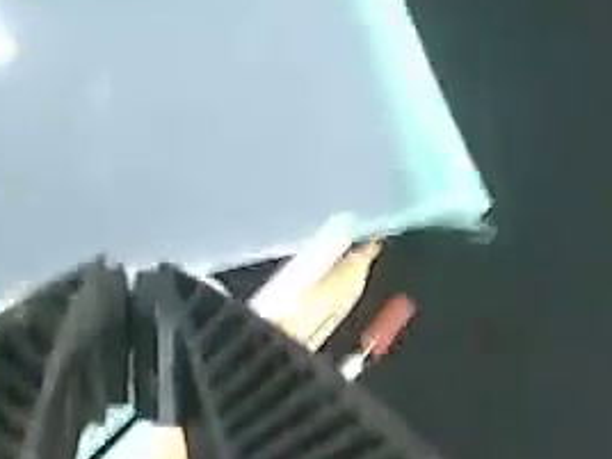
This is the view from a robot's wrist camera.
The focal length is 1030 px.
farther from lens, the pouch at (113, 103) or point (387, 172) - point (387, 172)
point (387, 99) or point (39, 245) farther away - point (387, 99)
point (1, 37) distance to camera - 341 mm
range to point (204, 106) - 380 mm
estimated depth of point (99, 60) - 360 mm
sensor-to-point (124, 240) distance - 355 mm
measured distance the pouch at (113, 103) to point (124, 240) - 49 mm
